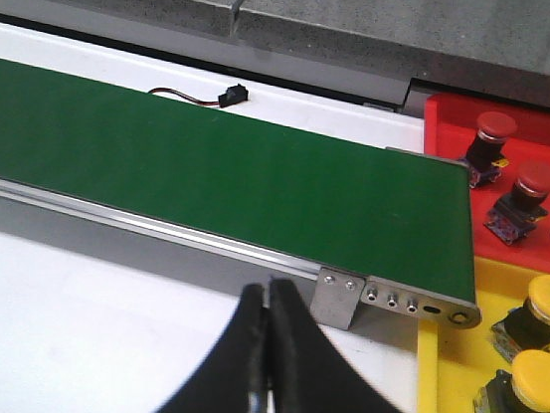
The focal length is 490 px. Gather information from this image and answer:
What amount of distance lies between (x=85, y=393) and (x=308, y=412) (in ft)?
1.068

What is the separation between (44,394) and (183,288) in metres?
0.123

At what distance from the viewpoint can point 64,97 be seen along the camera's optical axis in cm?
45.7

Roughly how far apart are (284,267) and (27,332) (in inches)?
7.83

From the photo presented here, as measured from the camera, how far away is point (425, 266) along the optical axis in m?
0.362

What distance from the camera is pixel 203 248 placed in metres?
0.368

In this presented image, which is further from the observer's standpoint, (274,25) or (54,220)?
(274,25)

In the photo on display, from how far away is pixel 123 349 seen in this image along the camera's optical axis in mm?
368

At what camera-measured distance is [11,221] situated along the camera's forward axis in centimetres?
43.9

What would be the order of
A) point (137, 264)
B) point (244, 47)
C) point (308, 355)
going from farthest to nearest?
1. point (244, 47)
2. point (137, 264)
3. point (308, 355)

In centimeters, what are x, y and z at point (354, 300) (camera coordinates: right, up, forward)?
(5.8, -6.9, 36.6)

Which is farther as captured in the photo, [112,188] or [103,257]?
[103,257]

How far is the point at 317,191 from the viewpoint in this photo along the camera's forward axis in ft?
1.327

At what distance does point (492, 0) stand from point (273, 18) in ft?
1.042

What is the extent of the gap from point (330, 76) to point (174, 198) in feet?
1.055

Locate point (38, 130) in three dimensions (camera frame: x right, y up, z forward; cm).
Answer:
(-20.4, 6.5, 41.9)

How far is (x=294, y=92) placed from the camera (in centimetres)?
63.4

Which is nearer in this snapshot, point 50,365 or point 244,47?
point 50,365

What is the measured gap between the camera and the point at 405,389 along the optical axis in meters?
0.371

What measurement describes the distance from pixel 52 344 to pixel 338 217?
23.5 centimetres

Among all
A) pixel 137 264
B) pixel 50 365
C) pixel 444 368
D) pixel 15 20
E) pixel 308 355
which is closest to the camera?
pixel 308 355

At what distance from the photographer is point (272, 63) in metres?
0.625

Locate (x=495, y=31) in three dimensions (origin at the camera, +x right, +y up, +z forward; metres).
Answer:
(0.267, 0.212, 0.595)
